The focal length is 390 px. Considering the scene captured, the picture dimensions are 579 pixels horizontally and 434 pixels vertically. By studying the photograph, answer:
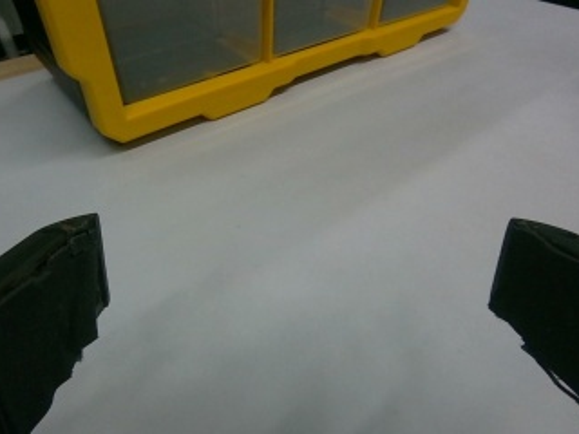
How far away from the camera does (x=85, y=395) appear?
0.463 ft

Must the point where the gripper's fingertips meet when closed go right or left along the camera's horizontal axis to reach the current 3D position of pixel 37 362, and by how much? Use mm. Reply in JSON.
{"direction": "left", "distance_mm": 43}

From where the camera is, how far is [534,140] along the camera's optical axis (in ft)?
0.951

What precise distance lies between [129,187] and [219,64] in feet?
0.372

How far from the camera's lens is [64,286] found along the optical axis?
6.9 cm

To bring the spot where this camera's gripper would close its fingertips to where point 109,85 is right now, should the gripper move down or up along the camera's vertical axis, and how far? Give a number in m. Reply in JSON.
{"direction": "up", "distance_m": 0.083}

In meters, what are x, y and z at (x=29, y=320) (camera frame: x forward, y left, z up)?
(0.060, 0.042, -0.017)

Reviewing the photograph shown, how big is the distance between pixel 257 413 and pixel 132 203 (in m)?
0.132

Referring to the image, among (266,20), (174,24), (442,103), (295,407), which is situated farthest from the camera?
(442,103)

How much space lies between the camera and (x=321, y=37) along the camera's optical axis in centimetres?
32.7

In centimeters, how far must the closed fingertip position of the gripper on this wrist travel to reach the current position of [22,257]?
6.9

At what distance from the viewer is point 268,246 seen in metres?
0.200

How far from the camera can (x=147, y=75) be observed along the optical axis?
24.4 centimetres

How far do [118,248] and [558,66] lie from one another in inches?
16.62

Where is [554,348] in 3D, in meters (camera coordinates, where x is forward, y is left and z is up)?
(0.078, -0.051, -0.025)

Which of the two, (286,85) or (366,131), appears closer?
(366,131)

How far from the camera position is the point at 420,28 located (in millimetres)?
390

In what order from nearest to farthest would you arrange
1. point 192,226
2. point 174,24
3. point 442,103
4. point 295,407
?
1. point 295,407
2. point 192,226
3. point 174,24
4. point 442,103

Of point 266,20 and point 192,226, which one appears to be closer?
point 192,226

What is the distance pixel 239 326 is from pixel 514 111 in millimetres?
280

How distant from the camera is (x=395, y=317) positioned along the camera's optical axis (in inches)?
6.97

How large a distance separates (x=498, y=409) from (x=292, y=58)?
263 millimetres

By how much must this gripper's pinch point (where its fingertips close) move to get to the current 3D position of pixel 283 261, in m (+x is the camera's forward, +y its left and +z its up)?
(0.081, 0.005, -0.014)

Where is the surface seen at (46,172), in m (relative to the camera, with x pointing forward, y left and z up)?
(0.229, 0.148, 0.027)

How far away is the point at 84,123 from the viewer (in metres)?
0.270

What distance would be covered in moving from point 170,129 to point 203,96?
0.033 meters

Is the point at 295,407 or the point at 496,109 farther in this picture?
the point at 496,109
